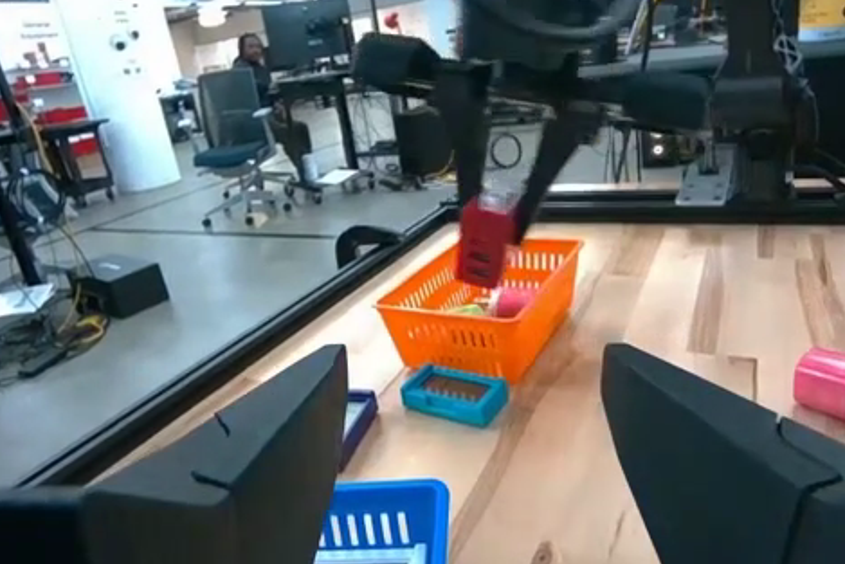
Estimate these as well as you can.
[request] Compute the distance between the fingertips and the orange basket at (489, 346). Measure in cm.
[reply] roughly 27.7 centimetres
[request] The blue basket at (393, 510): how far in front of the fingers, along the direction the hand points in cm?
[reply] roughly 9.4 centimetres
[request] In the gripper frame, what is the left/right and up/down move toward the blue basket at (393, 510) in cm?
[reply] left: 2.3 centimetres, down: 12.2 centimetres
